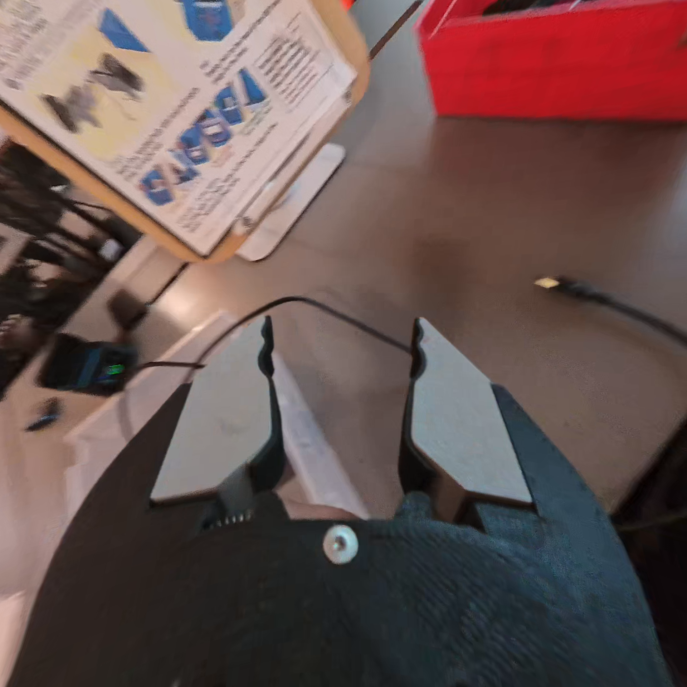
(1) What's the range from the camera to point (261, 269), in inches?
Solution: About 16.6 in
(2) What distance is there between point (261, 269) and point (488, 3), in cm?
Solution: About 47.9 cm
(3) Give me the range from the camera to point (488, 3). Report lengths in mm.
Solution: About 394 mm
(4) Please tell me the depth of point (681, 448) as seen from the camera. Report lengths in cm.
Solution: About 20.8 cm
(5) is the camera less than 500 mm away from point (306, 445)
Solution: Yep
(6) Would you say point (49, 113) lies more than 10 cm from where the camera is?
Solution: Yep
